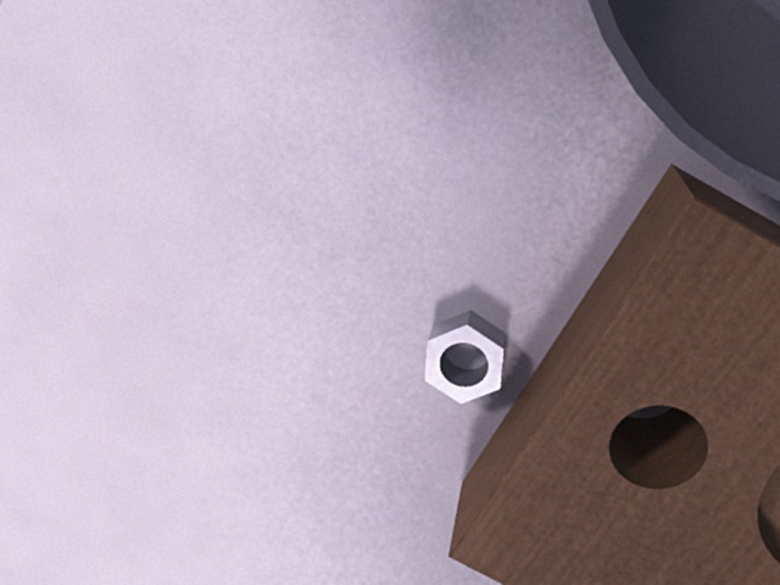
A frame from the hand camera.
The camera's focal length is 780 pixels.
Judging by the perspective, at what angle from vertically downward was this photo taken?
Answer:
24 deg
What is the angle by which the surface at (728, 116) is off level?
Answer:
63 deg
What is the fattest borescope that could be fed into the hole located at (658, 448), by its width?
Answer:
0.022 m
